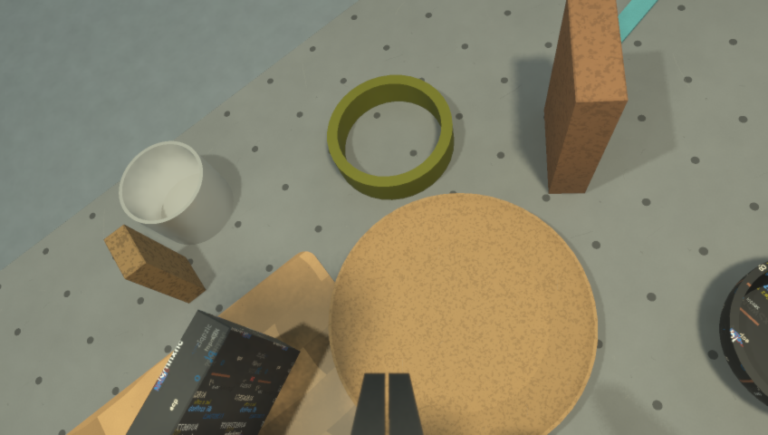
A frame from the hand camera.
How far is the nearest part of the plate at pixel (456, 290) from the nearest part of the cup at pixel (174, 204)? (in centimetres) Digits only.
10.6

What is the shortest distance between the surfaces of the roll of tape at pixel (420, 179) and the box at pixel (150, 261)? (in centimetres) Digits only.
13.0

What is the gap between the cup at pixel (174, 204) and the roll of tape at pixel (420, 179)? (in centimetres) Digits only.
8.5

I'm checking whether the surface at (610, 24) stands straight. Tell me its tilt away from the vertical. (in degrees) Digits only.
90

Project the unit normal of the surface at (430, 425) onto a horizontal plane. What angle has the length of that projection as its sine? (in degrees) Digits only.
24

